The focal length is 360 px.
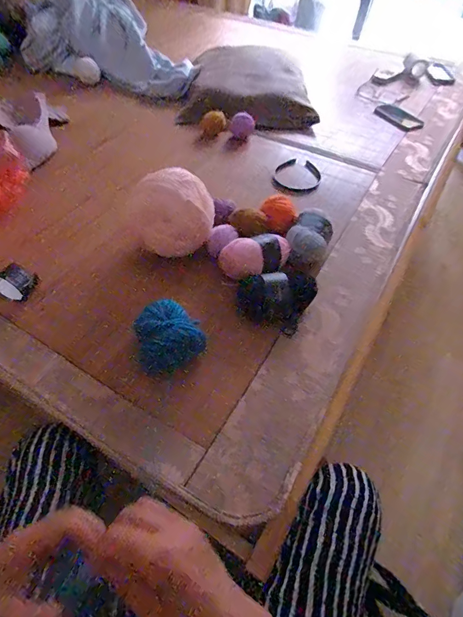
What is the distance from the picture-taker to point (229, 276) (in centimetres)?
64.6

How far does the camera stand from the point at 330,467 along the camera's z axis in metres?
0.512

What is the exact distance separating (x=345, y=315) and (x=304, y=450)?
0.259 m

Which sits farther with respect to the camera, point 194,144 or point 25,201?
point 194,144

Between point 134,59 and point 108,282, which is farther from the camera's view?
point 134,59

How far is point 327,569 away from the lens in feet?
1.389

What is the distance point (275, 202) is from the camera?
756 mm

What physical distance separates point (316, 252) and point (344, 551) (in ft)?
1.514

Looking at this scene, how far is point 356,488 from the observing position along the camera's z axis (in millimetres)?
484

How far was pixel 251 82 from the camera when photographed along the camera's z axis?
3.516 feet

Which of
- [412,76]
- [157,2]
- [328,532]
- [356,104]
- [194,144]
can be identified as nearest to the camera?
[328,532]

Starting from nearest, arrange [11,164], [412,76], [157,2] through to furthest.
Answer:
[11,164] → [412,76] → [157,2]

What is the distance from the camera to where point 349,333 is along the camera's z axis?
2.041 ft

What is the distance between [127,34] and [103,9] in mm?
179

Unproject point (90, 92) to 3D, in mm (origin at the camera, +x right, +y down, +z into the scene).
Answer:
(-424, -649, 1086)

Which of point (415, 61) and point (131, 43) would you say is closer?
point (131, 43)

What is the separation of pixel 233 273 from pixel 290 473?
0.337 metres

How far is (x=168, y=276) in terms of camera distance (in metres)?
0.638

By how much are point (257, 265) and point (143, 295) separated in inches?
8.12

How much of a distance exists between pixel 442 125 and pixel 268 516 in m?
1.168

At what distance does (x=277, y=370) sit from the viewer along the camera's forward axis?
0.569m

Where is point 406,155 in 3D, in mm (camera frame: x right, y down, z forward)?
(451, -394, 984)

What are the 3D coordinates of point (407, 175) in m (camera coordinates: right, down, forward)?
(0.430, -0.326, 0.932)
